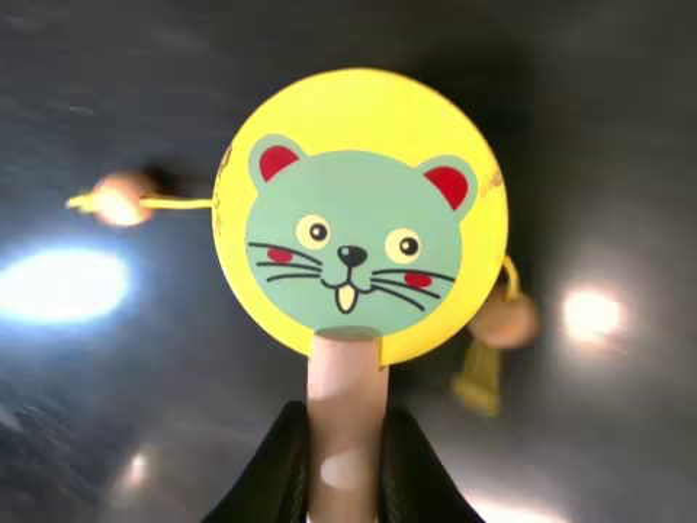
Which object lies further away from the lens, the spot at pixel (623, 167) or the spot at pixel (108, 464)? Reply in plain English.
It's the spot at pixel (108, 464).

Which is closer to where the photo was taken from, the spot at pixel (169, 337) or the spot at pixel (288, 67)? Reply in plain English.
The spot at pixel (288, 67), by the look of it.

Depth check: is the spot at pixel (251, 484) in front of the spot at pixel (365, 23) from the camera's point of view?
Yes.

